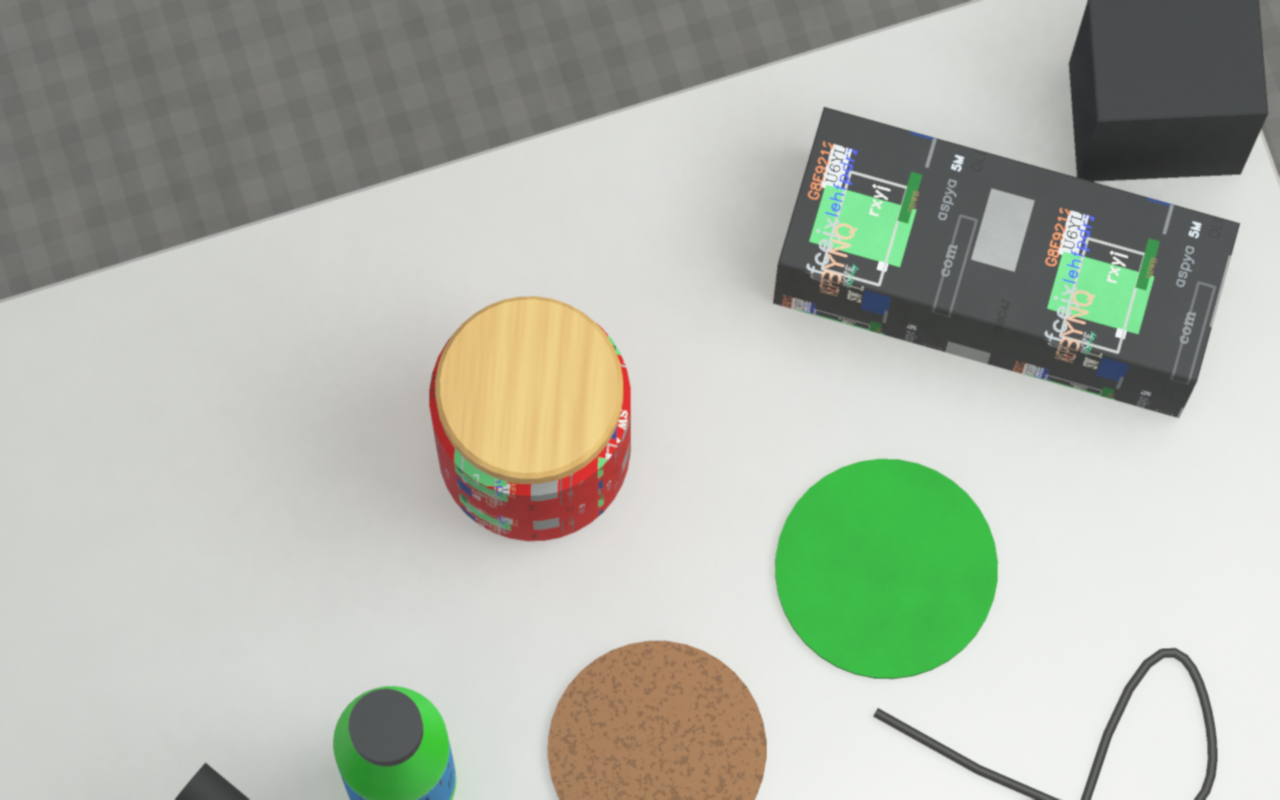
[request] From this vantage point, how far off is the bottle at (394, 747)?
[reply] ~6.6 feet
[request] What's the z-distance of the coaster at (886, 568) from the camera?
[reply] ~7.1 feet
[request] I need the actual distance from the coaster at (886, 568) to the jar at (531, 418), not the on-screen one.
[reply] ~0.7 feet
[request] So how far is the spot at (397, 770) from the box at (1004, 262)?
[reply] ~1.1 feet
[request] What's the z-distance of the box at (1004, 262) from the camera?
[reply] ~7.0 feet
[request] The jar at (531, 418) closer than 4.6 feet to the lens?
[reply] No
[request] Along the viewing direction, how far away is the spot at (113, 185)?
[reply] ~10.1 feet
[request] Find the depth of the spot at (813, 627).
[reply] ~7.1 feet
